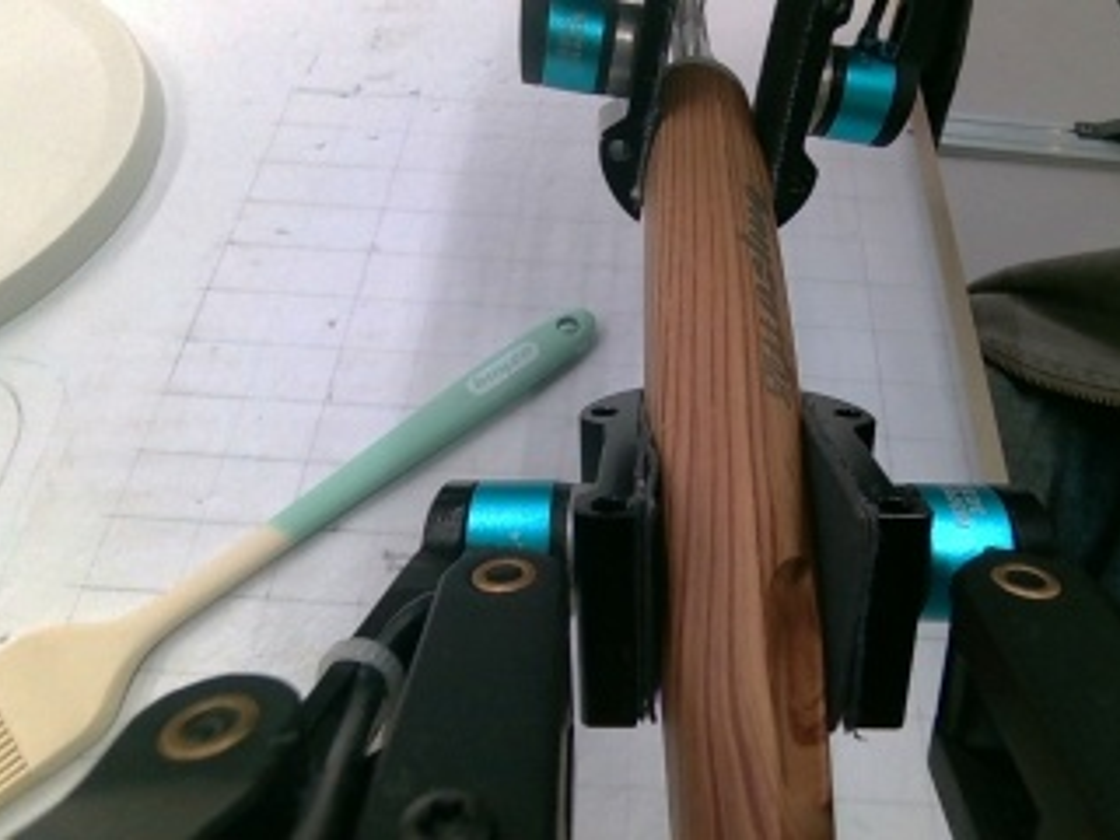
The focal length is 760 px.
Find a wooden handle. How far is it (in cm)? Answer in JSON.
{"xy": [729, 435], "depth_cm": 8.7}
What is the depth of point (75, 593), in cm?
19.3
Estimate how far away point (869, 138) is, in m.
0.134
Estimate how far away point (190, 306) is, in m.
0.238
